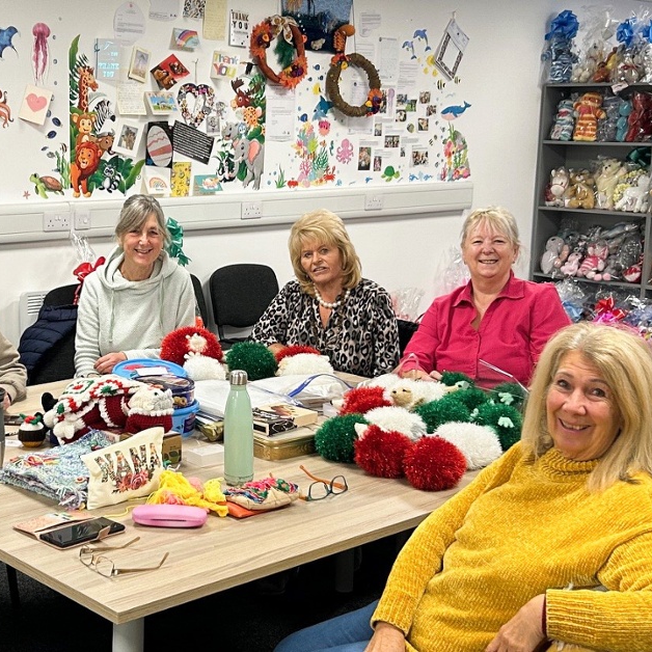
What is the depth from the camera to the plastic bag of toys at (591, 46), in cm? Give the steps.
Edge pixels: (598, 9), (591, 83)
True span across the line of sight ≈ 38.5 cm
Span in the image = √((598 - 591)² + (83 - 9)²) = 74 px
Focal length ≈ 1160 px
Depth = focal length · true span / span in the image = 1160 · 38.5 / 74 = 603.5 cm
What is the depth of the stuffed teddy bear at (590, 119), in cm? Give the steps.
Edge pixels: (590, 91), (587, 141)
True span across the line of sight ≈ 26.2 cm
Span in the image = √((590 - 587)² + (141 - 91)²) = 50 px
Depth = focal length · true span / span in the image = 1160 · 26.2 / 50 = 607.8 cm
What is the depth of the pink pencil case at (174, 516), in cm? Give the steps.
Edge pixels: (131, 515), (208, 515)
True span across the line of sight ≈ 14.5 cm
Span in the image = 208 - 131 = 77 px
Depth = focal length · true span / span in the image = 1160 · 14.5 / 77 = 218.4 cm
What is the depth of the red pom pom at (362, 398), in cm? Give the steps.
Edge pixels: (338, 411), (389, 395)
True span across the line of sight ≈ 12.9 cm
Span in the image = √((389 - 338)² + (411 - 395)²) = 53 px
Depth = focal length · true span / span in the image = 1160 · 12.9 / 53 = 282.3 cm
